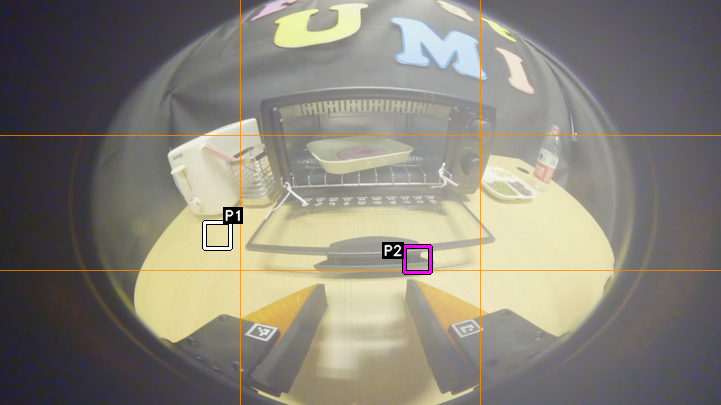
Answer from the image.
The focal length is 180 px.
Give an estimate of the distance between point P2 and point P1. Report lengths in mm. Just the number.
332
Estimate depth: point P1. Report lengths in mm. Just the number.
252
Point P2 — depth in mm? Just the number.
173
